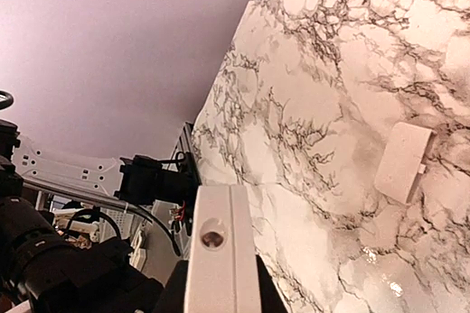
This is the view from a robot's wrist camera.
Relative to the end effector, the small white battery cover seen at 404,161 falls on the right.
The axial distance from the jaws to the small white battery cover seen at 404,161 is 93 mm.
